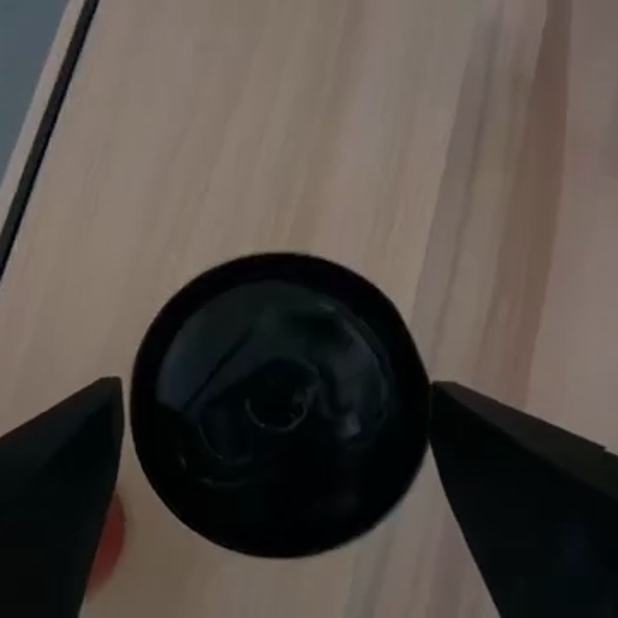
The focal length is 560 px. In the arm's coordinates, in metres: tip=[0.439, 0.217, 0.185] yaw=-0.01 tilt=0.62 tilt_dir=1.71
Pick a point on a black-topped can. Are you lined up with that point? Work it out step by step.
Black-topped can: pixel (278, 414)
Where the gripper would land if lowered straight down: (291, 411)
Gap right in the picture: about -0.002 m
Gap up in the picture: about -0.001 m
Picture right, in the arm's axes = (cos(yaw), sin(yaw)) = (cos(-0.01), sin(-0.01)) = (1.000, -0.010)
Picture up, in the arm's axes = (-sin(yaw), cos(yaw)) = (0.010, 1.000)
Move = gap right * picture right + gap up * picture up = -0.002 * (1.000, -0.010) + (-0.001) * (0.010, 1.000) = (-0.002, -0.001) m
Goal = tip + move = (0.439, 0.217) + (-0.002, -0.001) = (0.437, 0.216) m
Length of the move = sqrt((-0.002)^2 + (-0.001)^2) = 0.002 m
Lined up (within 0.02 m)? 0.002 < 0.02, so yes
